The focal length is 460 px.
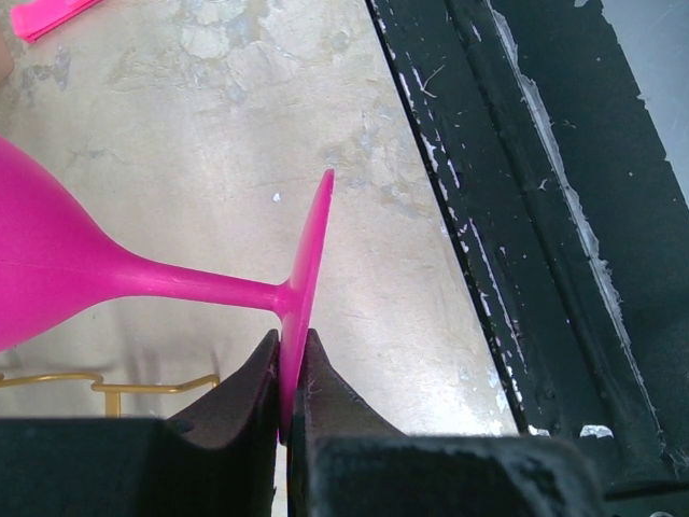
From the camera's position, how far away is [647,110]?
0.803ft

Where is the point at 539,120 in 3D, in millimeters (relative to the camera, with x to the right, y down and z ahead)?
(107, -76, 260)

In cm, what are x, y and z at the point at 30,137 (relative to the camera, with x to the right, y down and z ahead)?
(-26.6, -10.3, 37.5)

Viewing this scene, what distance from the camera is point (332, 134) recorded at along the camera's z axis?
300mm

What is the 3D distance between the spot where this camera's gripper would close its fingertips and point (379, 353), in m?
0.148

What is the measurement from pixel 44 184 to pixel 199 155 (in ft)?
0.697

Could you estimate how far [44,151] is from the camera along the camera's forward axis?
37.0 centimetres

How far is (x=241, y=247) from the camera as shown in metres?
0.315

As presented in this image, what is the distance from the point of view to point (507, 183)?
266 mm

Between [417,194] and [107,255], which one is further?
[417,194]

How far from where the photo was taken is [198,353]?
1.058 feet

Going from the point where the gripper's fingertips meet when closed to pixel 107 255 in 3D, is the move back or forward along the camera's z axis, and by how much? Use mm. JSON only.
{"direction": "back", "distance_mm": 20}

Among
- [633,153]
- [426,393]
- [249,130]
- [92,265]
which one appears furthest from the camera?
[249,130]

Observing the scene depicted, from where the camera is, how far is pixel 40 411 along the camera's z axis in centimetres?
36.4

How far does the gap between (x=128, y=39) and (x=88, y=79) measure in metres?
0.047

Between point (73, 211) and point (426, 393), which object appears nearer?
point (73, 211)

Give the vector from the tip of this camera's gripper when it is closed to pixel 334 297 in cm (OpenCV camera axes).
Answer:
(0.9, -0.1, 14.9)

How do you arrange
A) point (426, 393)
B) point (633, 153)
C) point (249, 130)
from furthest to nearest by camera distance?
point (249, 130), point (426, 393), point (633, 153)

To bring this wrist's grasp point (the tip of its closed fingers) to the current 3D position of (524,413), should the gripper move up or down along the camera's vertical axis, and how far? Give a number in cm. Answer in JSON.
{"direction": "down", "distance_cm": 5.9}

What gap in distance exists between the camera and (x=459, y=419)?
0.894 ft

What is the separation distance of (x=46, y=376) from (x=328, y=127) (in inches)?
11.61

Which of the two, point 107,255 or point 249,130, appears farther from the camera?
point 249,130

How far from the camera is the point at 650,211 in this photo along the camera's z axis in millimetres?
243

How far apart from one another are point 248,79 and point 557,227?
0.221 meters

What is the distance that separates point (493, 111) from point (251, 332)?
20.5 cm

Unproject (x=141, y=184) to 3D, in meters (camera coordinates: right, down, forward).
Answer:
(-0.153, -0.056, 0.341)

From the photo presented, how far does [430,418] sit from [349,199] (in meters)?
0.142
